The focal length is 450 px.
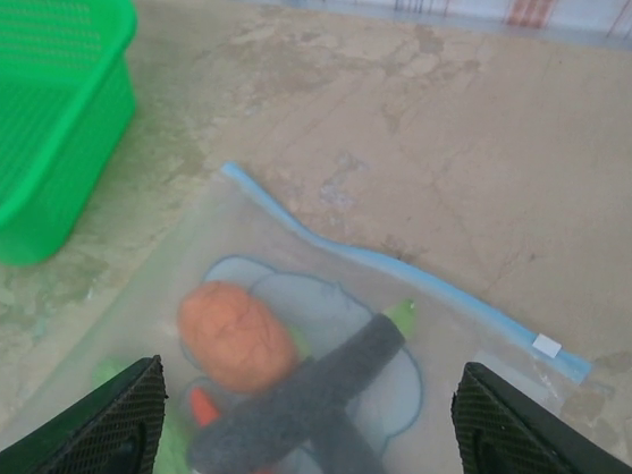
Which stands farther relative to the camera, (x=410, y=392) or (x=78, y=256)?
(x=78, y=256)

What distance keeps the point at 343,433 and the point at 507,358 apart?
12.3 cm

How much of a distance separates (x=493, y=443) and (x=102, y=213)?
0.370m

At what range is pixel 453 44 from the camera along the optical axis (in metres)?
0.453

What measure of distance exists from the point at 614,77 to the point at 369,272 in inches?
12.28

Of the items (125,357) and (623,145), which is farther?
(623,145)

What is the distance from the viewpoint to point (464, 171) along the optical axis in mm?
381

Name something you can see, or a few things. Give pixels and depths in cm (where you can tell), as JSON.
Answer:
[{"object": "long dark eggplant", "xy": [310, 398], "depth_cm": 26.4}, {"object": "clear bag", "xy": [207, 239]}, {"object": "pale blue zipper", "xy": [403, 272], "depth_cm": 33.8}]

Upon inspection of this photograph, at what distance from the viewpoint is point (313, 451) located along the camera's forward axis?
28.3 cm

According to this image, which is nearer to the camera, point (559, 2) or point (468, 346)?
point (468, 346)

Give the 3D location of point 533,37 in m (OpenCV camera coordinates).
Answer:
(0.227, -0.208, 0.465)

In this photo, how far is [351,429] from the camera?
28.8 centimetres

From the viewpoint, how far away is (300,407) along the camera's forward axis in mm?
262

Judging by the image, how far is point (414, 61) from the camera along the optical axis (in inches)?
17.49

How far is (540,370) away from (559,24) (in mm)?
379

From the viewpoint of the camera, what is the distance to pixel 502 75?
0.431m

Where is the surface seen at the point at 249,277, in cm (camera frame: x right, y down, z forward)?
(-5.2, 3.1, 34.4)

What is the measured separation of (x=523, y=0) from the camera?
1.531 feet
